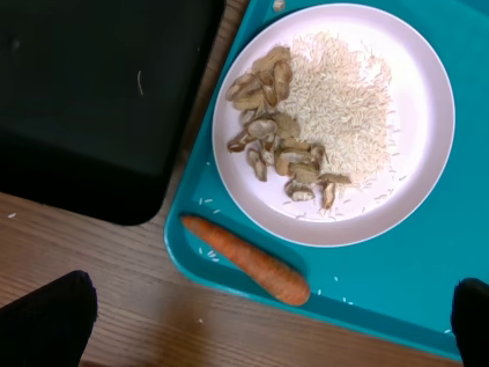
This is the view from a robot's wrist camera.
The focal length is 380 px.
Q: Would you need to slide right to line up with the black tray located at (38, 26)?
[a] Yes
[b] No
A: b
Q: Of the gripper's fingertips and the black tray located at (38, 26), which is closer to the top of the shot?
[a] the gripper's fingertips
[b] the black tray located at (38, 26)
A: b
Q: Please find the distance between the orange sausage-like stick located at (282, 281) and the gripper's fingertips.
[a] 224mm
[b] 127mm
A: a
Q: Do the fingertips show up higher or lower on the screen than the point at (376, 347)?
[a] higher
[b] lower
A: a
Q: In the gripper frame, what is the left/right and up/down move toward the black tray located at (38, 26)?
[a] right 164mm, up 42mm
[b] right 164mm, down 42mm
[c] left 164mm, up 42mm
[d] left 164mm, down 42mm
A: c
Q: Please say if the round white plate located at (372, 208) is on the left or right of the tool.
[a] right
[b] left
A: a
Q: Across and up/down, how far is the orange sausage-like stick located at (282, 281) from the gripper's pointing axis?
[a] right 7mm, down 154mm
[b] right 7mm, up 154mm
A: a
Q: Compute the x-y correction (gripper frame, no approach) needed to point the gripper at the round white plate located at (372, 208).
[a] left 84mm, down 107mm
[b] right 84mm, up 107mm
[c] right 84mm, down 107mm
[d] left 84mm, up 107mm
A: c
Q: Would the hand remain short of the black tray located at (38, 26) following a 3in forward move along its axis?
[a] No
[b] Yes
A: b
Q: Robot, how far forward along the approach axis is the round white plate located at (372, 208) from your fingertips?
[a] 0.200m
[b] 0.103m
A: a
